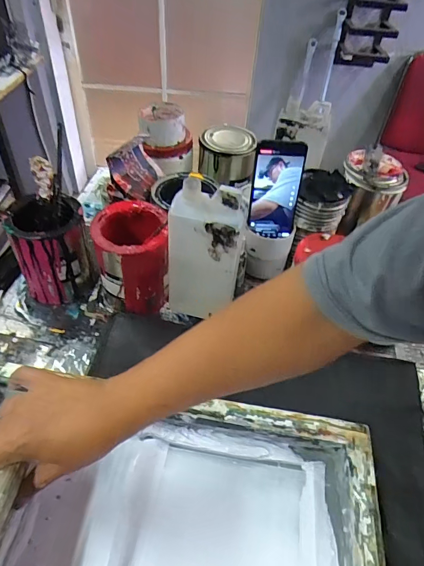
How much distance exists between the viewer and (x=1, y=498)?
0.336m

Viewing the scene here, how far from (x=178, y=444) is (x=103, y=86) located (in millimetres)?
2072

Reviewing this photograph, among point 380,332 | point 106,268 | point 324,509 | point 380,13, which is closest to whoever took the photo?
point 380,332

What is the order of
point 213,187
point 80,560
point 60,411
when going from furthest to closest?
point 213,187
point 80,560
point 60,411

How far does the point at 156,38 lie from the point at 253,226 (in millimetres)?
1562

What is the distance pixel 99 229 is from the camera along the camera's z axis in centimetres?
51.9

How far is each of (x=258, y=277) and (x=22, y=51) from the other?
1.530 meters

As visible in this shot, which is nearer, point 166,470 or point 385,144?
point 166,470

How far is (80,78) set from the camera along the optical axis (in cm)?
198.4

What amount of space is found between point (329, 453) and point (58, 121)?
1.935m

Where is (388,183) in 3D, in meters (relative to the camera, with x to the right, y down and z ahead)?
(0.312, -0.176, 0.685)

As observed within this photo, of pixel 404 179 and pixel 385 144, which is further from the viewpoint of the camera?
pixel 385 144

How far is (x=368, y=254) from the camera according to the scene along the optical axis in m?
0.293

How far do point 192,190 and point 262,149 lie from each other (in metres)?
0.160

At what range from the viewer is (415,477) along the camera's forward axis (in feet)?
1.525

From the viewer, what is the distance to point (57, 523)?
42.3 cm

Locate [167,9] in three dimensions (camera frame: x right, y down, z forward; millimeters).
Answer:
(-184, -1133, 1612)

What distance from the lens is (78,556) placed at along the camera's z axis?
0.403 meters

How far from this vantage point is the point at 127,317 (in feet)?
1.898

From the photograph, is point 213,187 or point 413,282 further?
point 213,187

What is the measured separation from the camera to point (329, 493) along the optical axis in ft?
1.523

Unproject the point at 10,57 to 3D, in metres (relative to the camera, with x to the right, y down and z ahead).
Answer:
(-0.801, -0.897, 1.541)

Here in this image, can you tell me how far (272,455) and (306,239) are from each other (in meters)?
0.281
